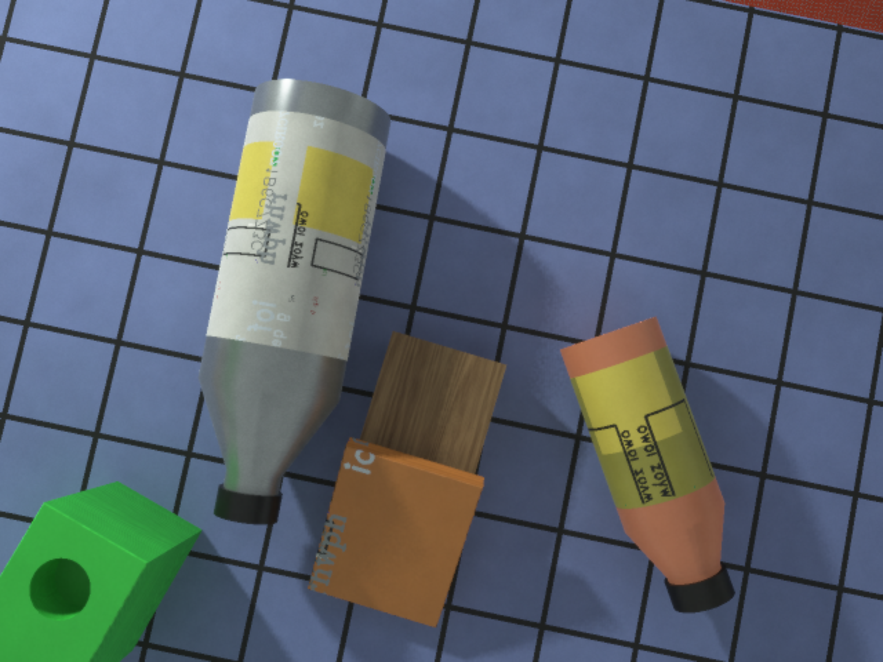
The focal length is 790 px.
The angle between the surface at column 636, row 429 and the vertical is 71 degrees.
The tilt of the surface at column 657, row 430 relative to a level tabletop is 2 degrees.
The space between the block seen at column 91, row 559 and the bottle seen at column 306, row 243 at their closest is 2.1 cm.
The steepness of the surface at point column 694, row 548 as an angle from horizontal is 24 degrees.
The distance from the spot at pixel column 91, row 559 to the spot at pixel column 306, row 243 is 16.0 cm.
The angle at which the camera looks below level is 86 degrees.
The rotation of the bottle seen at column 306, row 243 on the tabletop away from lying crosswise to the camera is 80 degrees.
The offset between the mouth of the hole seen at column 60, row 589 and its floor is 2.2 cm.
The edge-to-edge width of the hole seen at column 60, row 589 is 2.5 cm.
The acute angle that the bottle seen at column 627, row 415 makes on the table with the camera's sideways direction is 71 degrees.
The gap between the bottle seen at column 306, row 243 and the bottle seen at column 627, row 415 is 10.2 cm.
